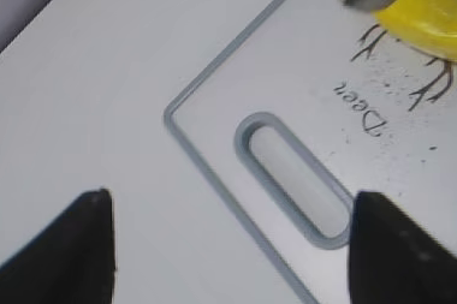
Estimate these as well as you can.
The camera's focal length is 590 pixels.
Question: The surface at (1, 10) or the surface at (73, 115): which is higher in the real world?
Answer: surface at (1, 10)

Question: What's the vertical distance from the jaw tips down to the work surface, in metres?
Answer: 0.277

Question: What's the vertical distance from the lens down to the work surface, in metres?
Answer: 0.391

